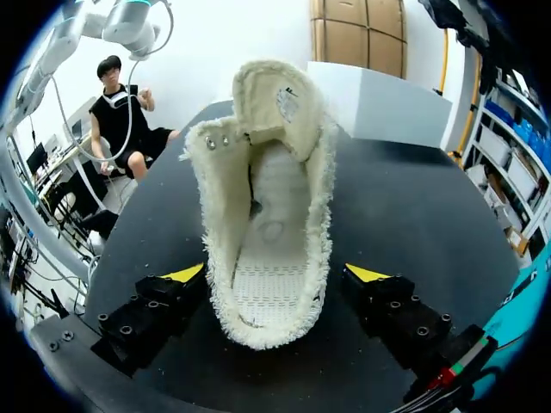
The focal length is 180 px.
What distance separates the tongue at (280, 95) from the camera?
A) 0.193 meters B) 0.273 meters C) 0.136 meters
C
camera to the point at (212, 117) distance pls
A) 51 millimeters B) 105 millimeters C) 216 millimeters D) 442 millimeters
D
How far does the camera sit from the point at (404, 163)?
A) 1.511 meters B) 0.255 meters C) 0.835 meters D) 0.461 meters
B
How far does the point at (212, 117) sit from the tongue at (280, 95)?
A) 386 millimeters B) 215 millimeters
A
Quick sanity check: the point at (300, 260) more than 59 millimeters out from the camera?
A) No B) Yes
B
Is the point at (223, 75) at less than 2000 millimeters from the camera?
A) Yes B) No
A
